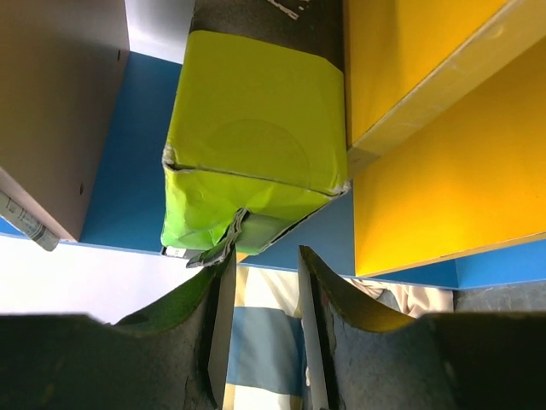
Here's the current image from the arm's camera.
Please estimate how far the spot at pixel <81, 161> lies from the spot at pixel <122, 179>. Answer in inches.
Answer: ~2.0 inches
Would you say the spot at pixel <276, 73> sits under 2 inches away from the camera? True or false?
Answer: False.
Estimate depth: the spot at pixel <81, 161>. Answer in inches.
Answer: I'd say 9.4 inches.
How far off is the spot at pixel <177, 176> from whoever took this picture, in inches?
Answer: Estimated at 3.7 inches.
what is distance between the spot at pixel <177, 176> and the spot at pixel <126, 247>
Answer in inches.
Answer: approx 8.1 inches
Depth reading at the spot at pixel <126, 247>, in inches?
Answer: Roughly 10.8 inches from the viewpoint.
